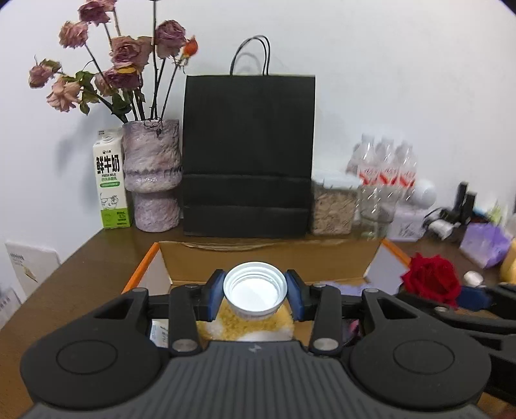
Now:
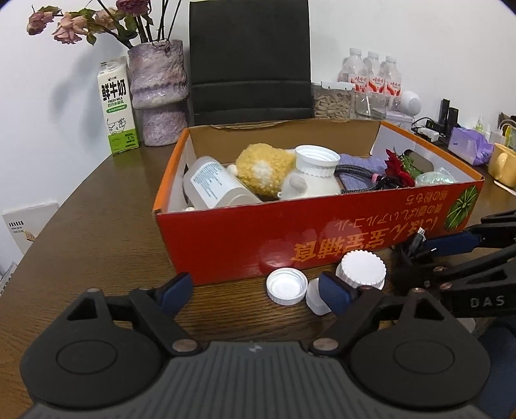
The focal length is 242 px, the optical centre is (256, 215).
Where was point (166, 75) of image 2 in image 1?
[157, 160]
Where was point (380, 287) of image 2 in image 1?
out of view
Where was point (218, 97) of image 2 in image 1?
[209, 190]
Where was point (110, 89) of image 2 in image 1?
[104, 162]
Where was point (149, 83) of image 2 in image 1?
[139, 167]
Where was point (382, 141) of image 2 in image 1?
[379, 264]
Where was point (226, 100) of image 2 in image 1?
[217, 195]
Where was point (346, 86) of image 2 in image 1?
[353, 183]
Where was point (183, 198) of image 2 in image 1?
hidden
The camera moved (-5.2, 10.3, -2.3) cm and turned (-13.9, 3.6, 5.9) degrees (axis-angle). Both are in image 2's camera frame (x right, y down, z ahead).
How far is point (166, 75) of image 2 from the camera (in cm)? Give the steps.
Match in image 1: (157, 160)
Lens distortion: too large to triangulate
Depth by eye ≈ 41.5 cm
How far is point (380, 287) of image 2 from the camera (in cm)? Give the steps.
Match in image 1: out of view, so can't triangulate
Depth by eye ≈ 16.3 cm
